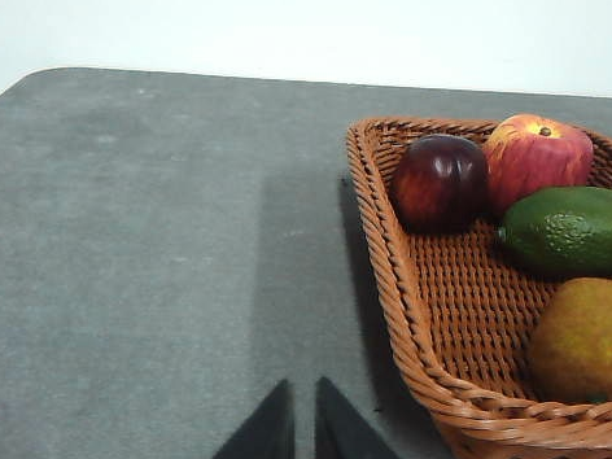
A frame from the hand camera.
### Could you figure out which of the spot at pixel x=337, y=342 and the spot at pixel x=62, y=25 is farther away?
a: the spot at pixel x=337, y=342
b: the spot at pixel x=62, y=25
b

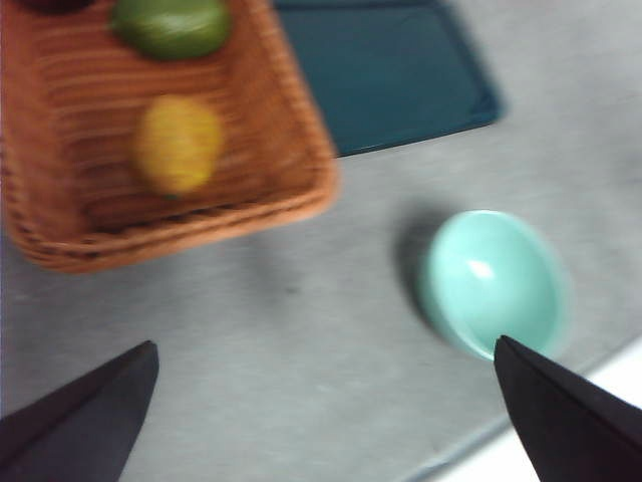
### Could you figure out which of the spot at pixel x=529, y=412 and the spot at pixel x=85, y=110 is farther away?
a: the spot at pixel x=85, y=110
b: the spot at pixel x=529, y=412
a

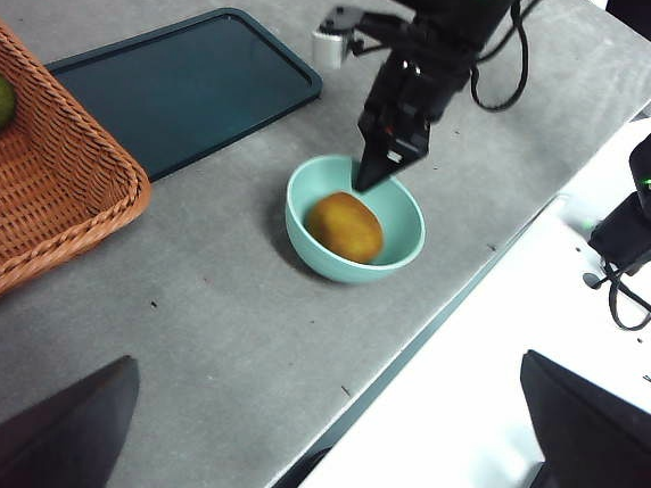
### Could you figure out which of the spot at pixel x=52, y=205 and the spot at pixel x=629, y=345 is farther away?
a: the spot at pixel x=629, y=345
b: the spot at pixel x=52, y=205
a

